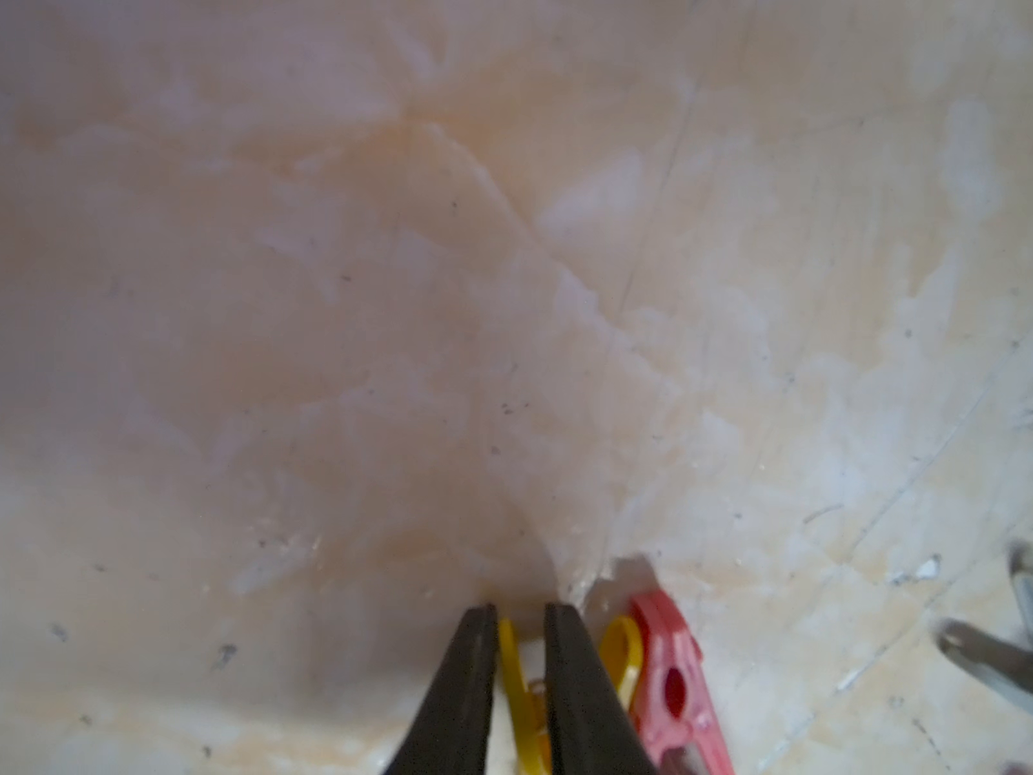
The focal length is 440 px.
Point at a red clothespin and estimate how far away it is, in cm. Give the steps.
Pixel: (672, 706)
Endpoints: (633, 699), (704, 679)
Apparent size = sqrt((704 - 633)^2 + (699 - 679)^2) = 74 px
Actual size: about 1.6 cm
Distance = focal length * actual size / apparent size = 440 * 1.6 / 74 = 9.5 cm
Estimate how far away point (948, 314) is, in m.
0.103
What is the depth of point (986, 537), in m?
0.112
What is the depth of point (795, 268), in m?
0.096
